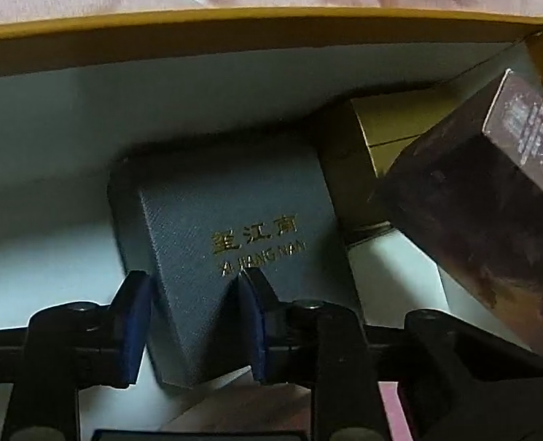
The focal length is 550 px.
Looking at this photo, what's the depth of the spot at <339, 321>?
Answer: About 10.2 centimeters
How far does the camera sit from the spot at <192, 334>?
Answer: About 15.6 centimeters
Between the spot at <186, 146> and the spot at <290, 2>, which is at greater depth?
Answer: The spot at <290, 2>
Estimate how far the spot at <180, 405> lies from the spot at <339, 321> in the physical scene.
Answer: About 11.0 centimeters
Checking: how far is the spot at <180, 405> from my camera right now?
Answer: About 18.9 centimeters
